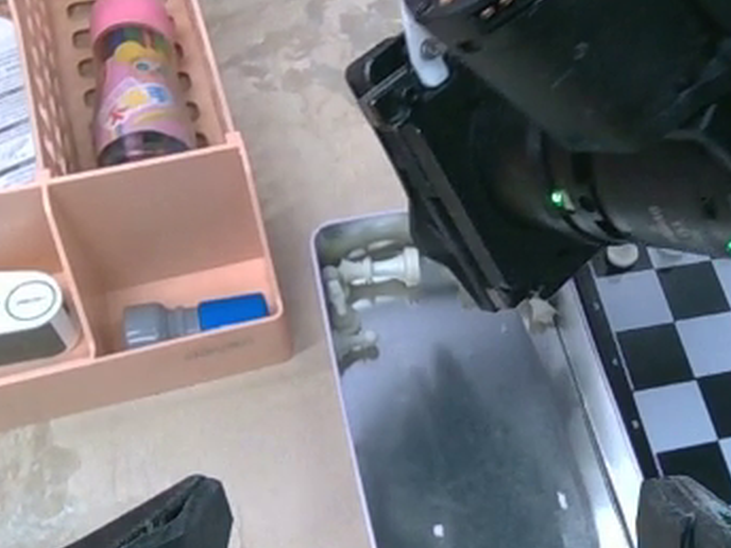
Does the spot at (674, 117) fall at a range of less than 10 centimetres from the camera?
No.
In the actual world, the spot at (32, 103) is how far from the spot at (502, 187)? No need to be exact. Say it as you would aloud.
Twenty-four centimetres.
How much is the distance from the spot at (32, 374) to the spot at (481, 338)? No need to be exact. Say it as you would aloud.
Twenty centimetres.
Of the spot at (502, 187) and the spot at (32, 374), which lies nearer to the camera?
The spot at (502, 187).
